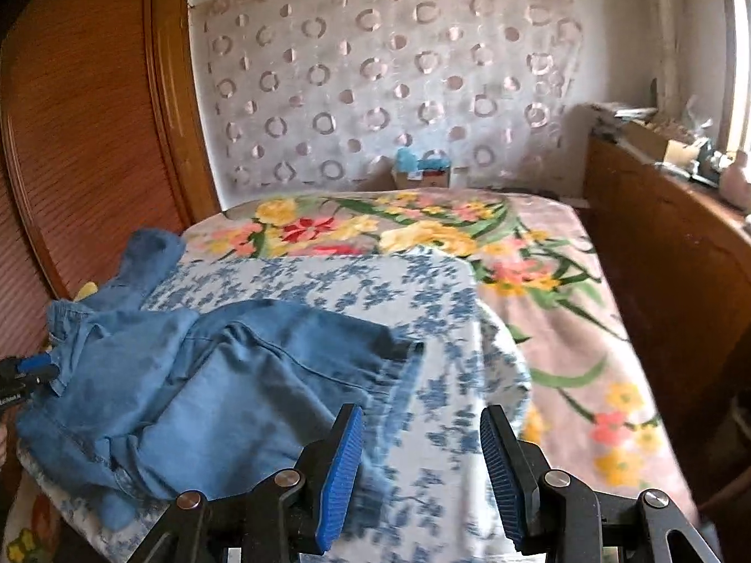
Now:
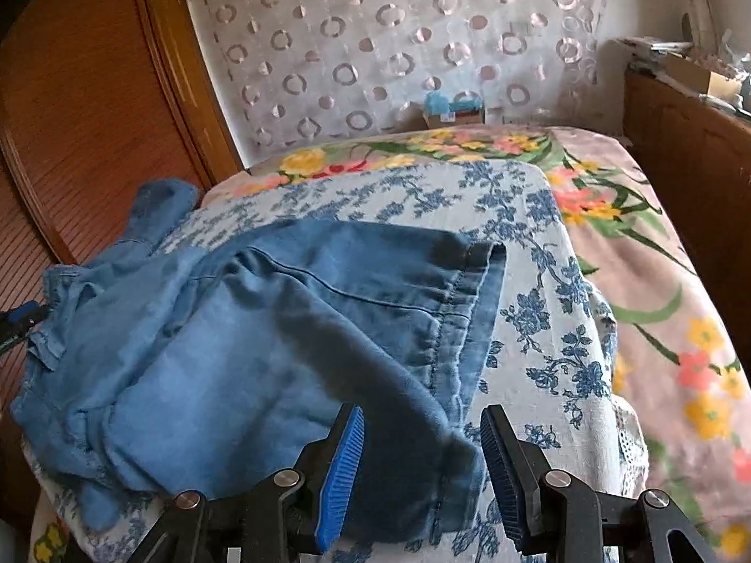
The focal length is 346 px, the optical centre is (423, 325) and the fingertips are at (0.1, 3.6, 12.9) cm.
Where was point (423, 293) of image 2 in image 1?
[363, 375]
